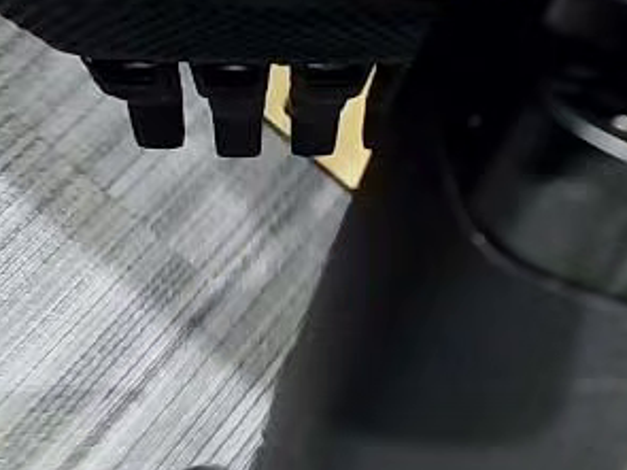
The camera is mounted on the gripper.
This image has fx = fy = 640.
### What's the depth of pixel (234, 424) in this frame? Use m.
The depth is 0.580 m.

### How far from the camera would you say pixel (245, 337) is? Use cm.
Pixel (245, 337) sits about 60.3 cm away.

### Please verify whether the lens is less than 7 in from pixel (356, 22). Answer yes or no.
Yes.

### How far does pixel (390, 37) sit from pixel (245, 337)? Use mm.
About 544 mm apart.

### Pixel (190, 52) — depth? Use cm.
Estimated at 8.8 cm.

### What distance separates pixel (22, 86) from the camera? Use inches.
Pixel (22, 86) sits about 24.4 in away.

